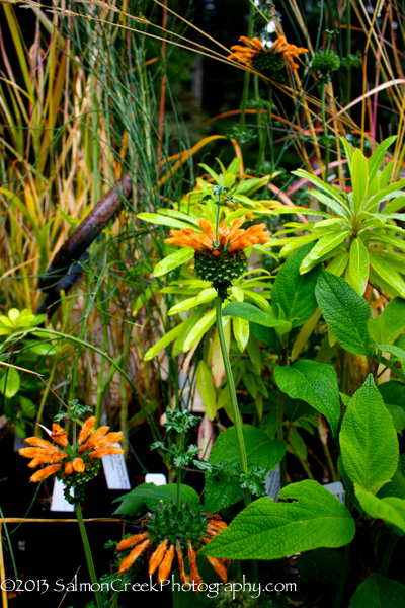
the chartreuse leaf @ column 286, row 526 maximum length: 10.1 centimeters
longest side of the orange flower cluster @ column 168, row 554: 7.7 centimeters
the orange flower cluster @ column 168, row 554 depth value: 39.0 centimeters
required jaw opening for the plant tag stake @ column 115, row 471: 2.4 centimeters
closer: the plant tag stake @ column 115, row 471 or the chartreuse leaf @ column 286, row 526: the chartreuse leaf
